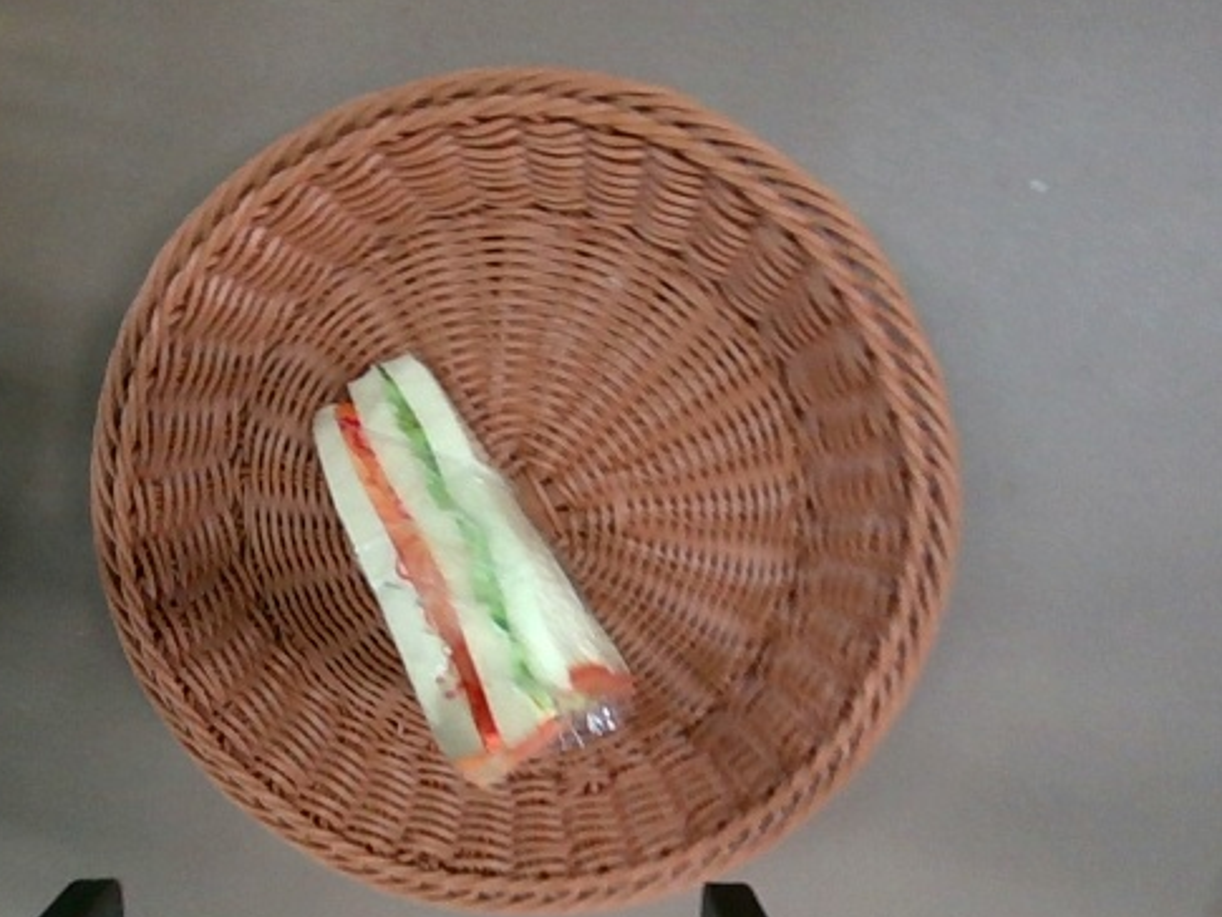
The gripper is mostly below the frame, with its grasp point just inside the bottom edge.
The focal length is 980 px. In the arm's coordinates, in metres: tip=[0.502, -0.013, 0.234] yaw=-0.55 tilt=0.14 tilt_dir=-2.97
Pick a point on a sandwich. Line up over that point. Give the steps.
Sandwich: pixel (469, 573)
Where the gripper would land: (492, 657)
Offset right in the picture: about -0.009 m
Offset up in the picture: about 0.020 m
Picture right, in the arm's axes = (cos(yaw), sin(yaw)) = (cos(-0.55), sin(-0.55)) = (0.853, -0.523)
Picture up, in the arm's axes = (-sin(yaw), cos(yaw)) = (0.523, 0.853)
Move = offset right * picture right + offset up * picture up = -0.009 * (0.853, -0.523) + 0.020 * (0.523, 0.853) = (0.003, 0.022) m
Goal = tip + move = (0.502, -0.013) + (0.003, 0.022) = (0.505, 0.009) m
Distance to move = sqrt(0.003^2 + 0.022^2) = 0.022 m
Lined up before the move (within 0.02 m)? 0.022 >= 0.02, so no
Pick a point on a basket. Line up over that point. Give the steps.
Basket: pixel (787, 366)
Where the gripper would land: (492, 657)
Offset right in the picture: about 0.094 m
Offset up in the picture: about 0.078 m
Picture right, in the arm's axes = (cos(yaw), sin(yaw)) = (cos(-0.55), sin(-0.55)) = (0.853, -0.523)
Picture up, in the arm's axes = (-sin(yaw), cos(yaw)) = (0.523, 0.853)
Move = offset right * picture right + offset up * picture up = 0.094 * (0.853, -0.523) + 0.078 * (0.523, 0.853) = (0.121, 0.017) m
Goal = tip + move = (0.502, -0.013) + (0.121, 0.017) = (0.623, 0.004) m
Distance to move = sqrt(0.121^2 + 0.017^2) = 0.122 m
Lined up before the move (within 0.02 m)? 0.122 >= 0.02, so no
